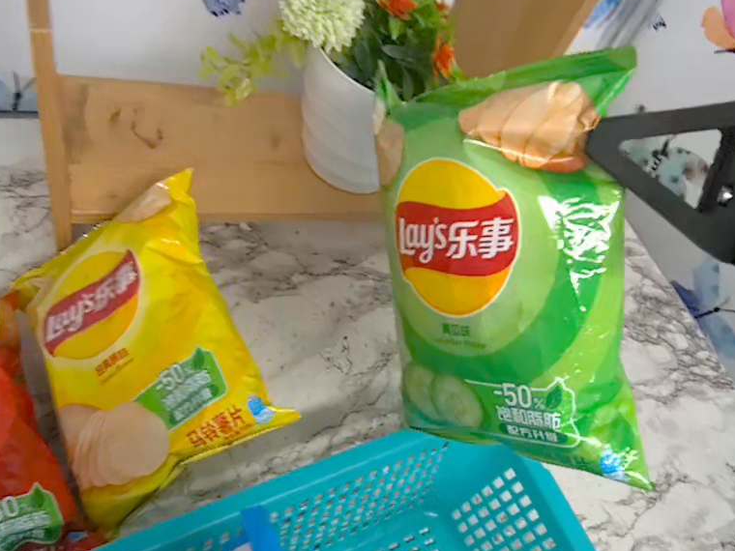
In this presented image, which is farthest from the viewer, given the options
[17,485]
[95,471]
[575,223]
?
[95,471]

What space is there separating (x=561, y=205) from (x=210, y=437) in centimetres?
24.6

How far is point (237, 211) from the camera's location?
0.547 meters

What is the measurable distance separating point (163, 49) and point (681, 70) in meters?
0.647

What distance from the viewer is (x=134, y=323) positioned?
1.384ft

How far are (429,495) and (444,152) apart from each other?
0.299m

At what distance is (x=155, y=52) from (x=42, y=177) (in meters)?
0.164

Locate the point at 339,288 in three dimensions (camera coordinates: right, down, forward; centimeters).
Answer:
(-2.6, 1.3, 63.4)

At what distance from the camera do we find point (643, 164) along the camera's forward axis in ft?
0.936

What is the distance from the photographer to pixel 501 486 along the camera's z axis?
48.2cm

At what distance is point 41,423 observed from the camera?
1.517ft

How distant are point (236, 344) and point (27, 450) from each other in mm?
138

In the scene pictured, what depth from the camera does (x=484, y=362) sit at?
317 mm

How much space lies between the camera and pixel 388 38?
0.531 meters

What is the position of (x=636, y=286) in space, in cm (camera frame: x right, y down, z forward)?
(33.1, 1.4, 78.9)

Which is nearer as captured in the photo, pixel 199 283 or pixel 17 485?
pixel 17 485

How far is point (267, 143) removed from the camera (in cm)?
60.6

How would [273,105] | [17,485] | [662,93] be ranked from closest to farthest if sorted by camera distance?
1. [17,485]
2. [273,105]
3. [662,93]

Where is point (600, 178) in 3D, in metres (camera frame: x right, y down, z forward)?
(0.104, -0.040, 0.290)

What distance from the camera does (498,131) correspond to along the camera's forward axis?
29.1 centimetres

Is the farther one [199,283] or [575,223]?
[199,283]

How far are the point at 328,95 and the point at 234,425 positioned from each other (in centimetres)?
25.8

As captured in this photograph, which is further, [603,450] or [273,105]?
[273,105]
